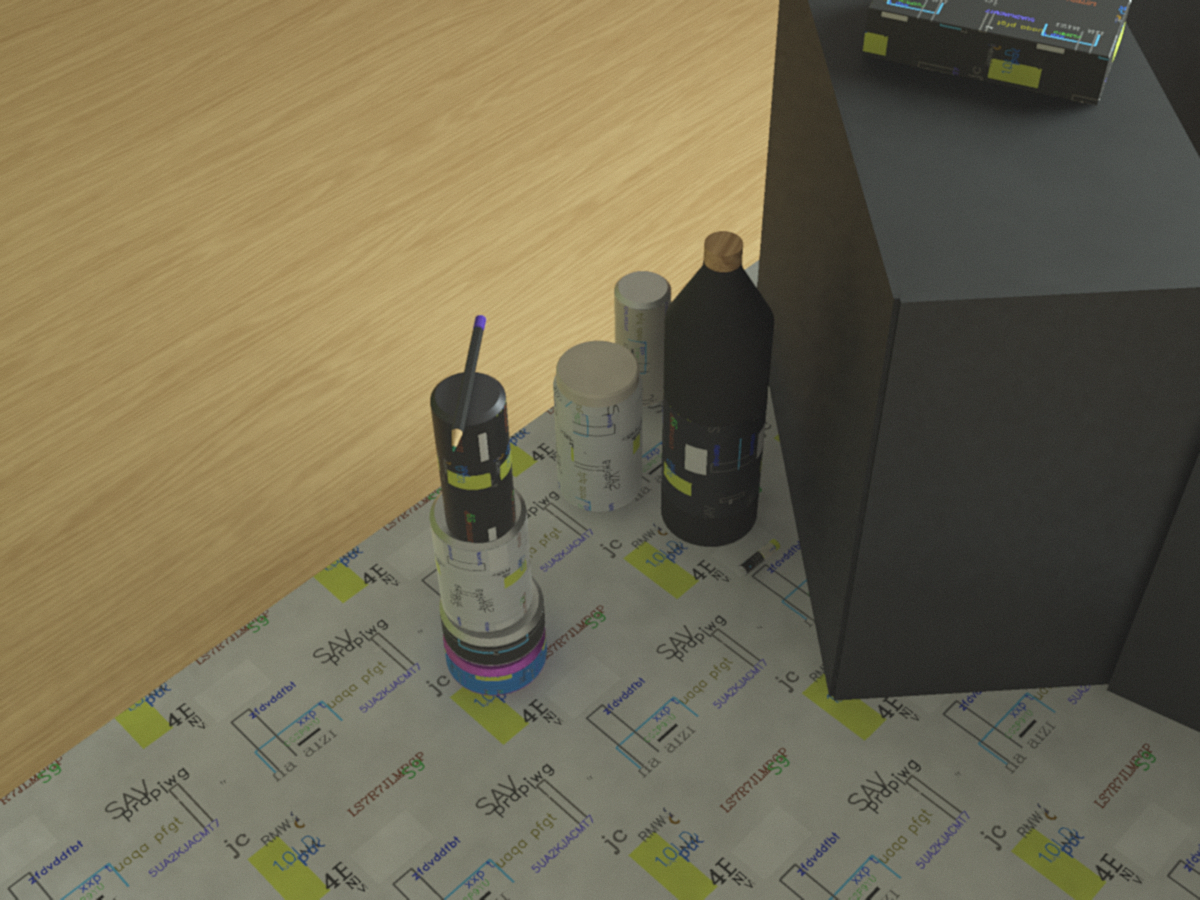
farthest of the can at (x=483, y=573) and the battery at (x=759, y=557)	the battery
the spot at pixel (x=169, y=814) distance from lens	4.0 feet
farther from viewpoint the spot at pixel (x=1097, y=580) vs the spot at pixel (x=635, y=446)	the spot at pixel (x=635, y=446)
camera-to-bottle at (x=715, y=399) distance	4.1 feet
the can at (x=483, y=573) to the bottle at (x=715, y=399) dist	0.8 feet
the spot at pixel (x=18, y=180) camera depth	10.4 feet
